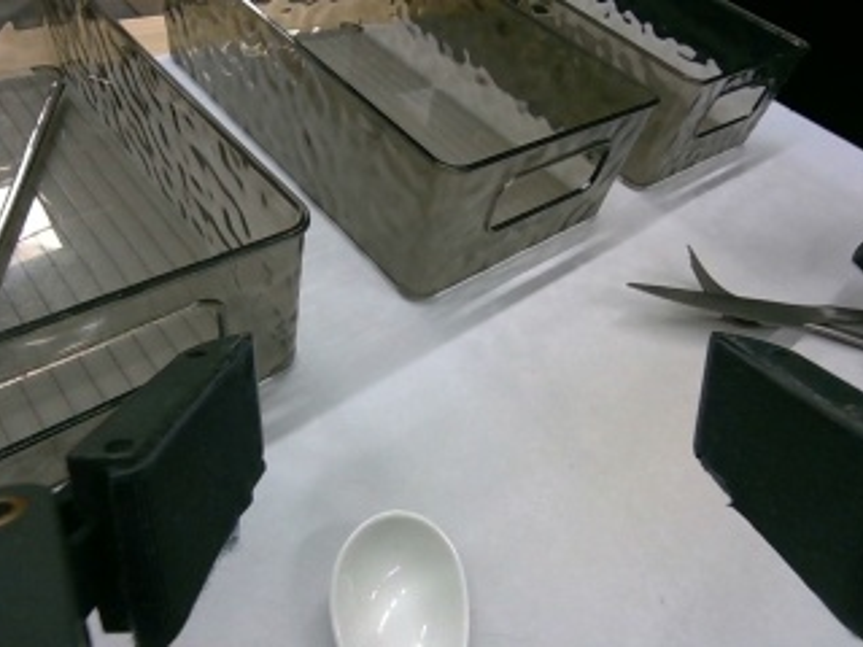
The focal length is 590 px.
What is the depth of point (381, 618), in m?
0.18
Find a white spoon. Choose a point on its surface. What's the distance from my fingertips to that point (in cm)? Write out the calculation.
Where the fingertips would meet: at (483, 362), depth ≈ 11.4 cm
White spoon: at (400, 589), depth ≈ 18.7 cm
Forward = object depth - fingertip depth = 18.7 - 11.4 = 7.3 cm
Right of the fingertips ≈ -2.0 cm
Down from the fingertips ≈ 7.8 cm
Straight-line distance = √(forward² + right² + down²) = √(7.3² + (-2.0)² + 7.8²) = 10.9 cm
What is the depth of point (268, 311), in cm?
20.2
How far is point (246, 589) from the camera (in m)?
0.18
